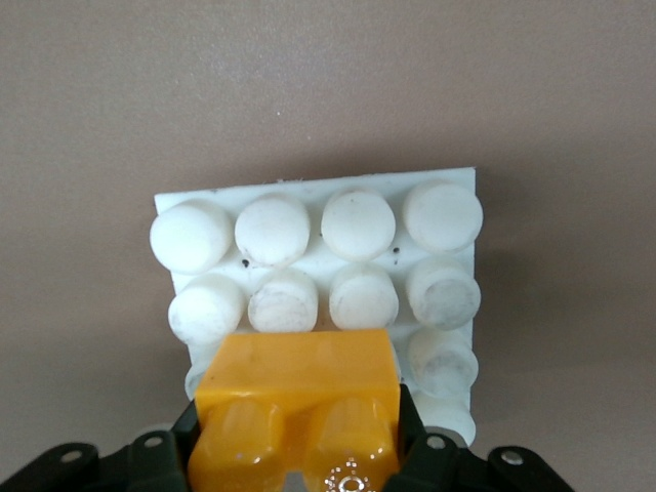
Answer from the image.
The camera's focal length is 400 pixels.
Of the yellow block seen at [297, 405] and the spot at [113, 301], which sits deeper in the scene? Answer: spot at [113, 301]
